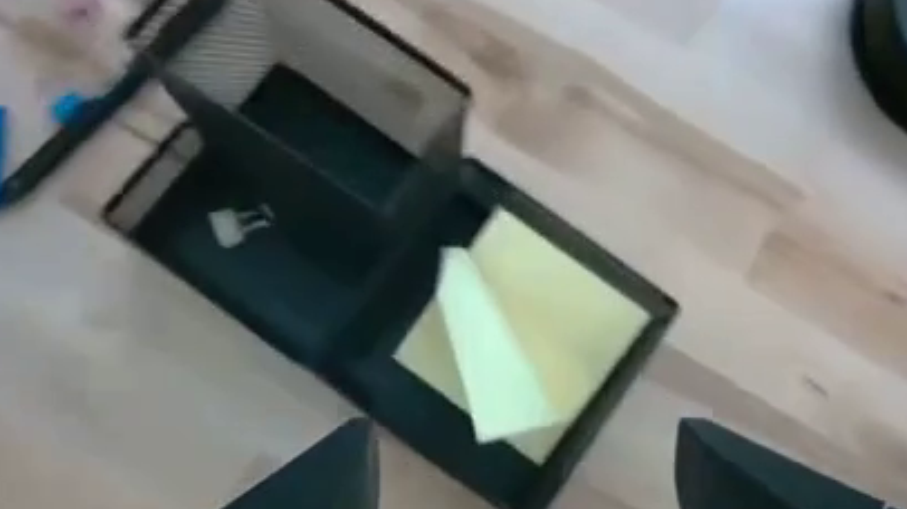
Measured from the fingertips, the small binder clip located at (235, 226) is 24.9 cm away.
